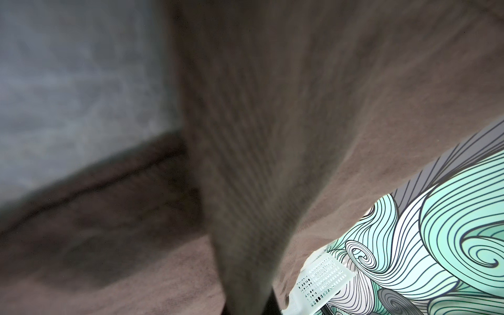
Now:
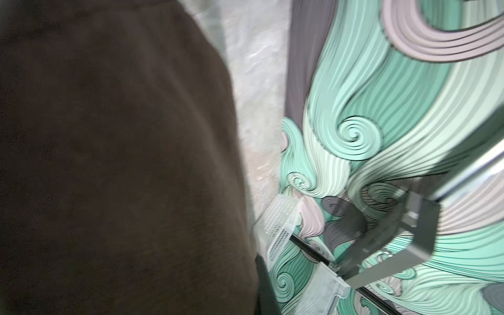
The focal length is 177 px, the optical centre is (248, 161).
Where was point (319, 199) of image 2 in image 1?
[378, 286]
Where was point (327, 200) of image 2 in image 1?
[391, 294]
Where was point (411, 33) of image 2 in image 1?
out of view
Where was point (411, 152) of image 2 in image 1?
out of view
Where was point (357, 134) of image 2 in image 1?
[496, 262]
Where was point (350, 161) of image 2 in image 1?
[458, 280]
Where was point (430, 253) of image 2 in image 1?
out of view
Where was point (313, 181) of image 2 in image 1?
[382, 266]
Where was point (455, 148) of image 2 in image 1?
out of view
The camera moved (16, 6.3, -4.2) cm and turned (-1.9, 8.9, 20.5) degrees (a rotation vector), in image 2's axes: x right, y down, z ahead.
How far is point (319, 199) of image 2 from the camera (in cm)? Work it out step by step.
Match in image 1: (378, 286)
Lens distortion: small, but non-square pixels can throw off triangulation
Depth ≈ 70.7 cm
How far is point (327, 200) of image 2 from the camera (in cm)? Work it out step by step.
Match in image 1: (391, 294)
Lens distortion: small, but non-square pixels can throw off triangulation
Depth ≈ 67.2 cm
